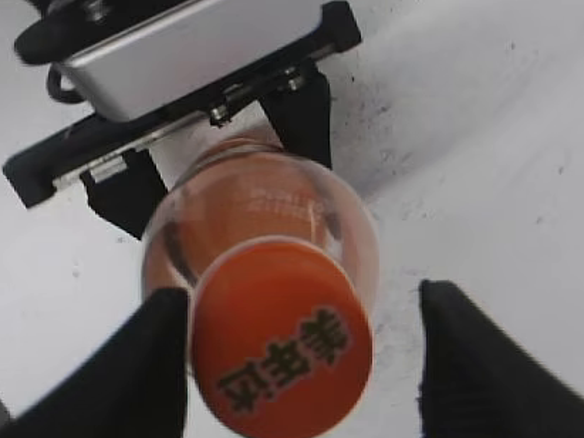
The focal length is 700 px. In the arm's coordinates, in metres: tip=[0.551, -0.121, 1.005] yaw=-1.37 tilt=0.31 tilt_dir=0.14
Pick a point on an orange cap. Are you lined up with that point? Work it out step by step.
Orange cap: at (280, 342)
Where the gripper would land: (307, 339)
Gap right in the image ≈ -0.005 m
Gap up in the image ≈ 0.003 m
Image right, in the arm's axes = (cos(yaw), sin(yaw)) = (cos(-1.37), sin(-1.37)) = (0.199, -0.980)
Image up, in the arm's axes = (-sin(yaw), cos(yaw)) = (0.980, 0.199)
Move = gap right × image right + gap up × image up = -0.005 × (0.199, -0.980) + 0.003 × (0.980, 0.199) = (0.002, 0.005) m
Goal = tip + move = (0.551, -0.121) + (0.002, 0.005) = (0.553, -0.116) m
Length of the move = √(0.002² + 0.005²) = 0.005 m
Lined up (within 0.02 m)? 0.005 < 0.02, so yes
